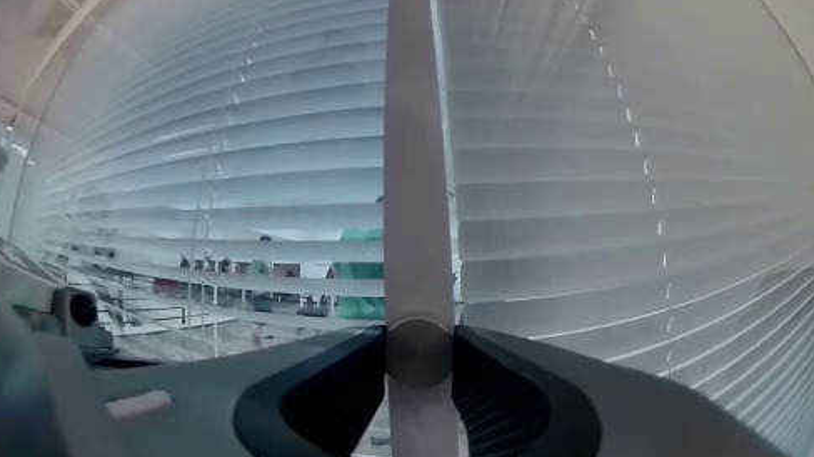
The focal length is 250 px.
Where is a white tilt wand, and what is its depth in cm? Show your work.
Location: (412, 114)
Edge pixels: (384, 248), (451, 246)
Span in pixels = √((451 − 384)² + (248 − 246)²) = 67 px
Real span ≈ 2.7 cm
Distance = focal length × real span / span in pixels = 250 × 2.7 / 67 = 10.1 cm
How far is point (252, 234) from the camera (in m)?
0.162
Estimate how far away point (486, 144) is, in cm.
16.4
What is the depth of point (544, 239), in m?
0.145
